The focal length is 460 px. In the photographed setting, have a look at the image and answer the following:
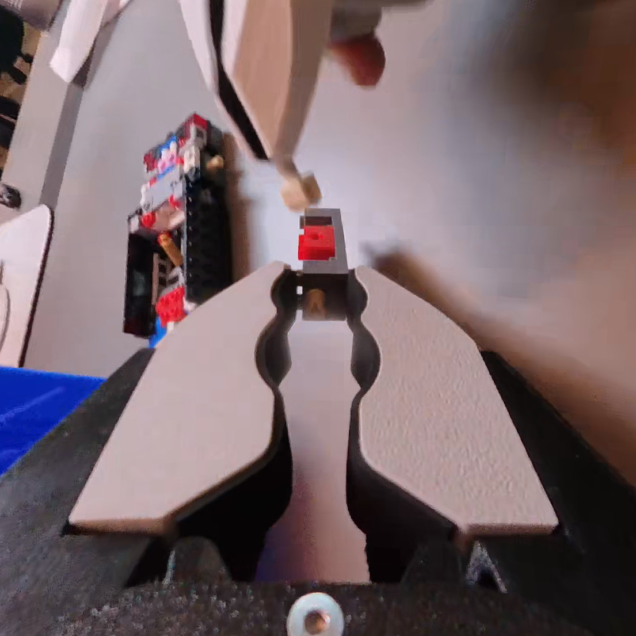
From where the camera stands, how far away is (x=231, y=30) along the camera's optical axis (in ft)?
0.314

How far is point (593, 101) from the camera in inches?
5.26

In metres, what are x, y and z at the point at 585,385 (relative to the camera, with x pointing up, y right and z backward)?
(-0.018, 0.071, -0.122)

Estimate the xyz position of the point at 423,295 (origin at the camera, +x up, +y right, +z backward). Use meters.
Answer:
(0.008, 0.036, -0.158)

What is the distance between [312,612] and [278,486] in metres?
0.025

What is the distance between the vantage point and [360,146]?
0.623 ft

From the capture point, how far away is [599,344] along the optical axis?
12.2 cm

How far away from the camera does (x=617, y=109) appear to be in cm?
12.9

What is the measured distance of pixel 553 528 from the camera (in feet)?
0.207

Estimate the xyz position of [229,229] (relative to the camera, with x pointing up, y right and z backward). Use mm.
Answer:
(46, -45, -237)

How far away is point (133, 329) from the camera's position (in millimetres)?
235

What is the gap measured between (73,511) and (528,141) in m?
0.152

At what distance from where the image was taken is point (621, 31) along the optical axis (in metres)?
0.132

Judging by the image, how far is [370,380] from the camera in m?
0.090
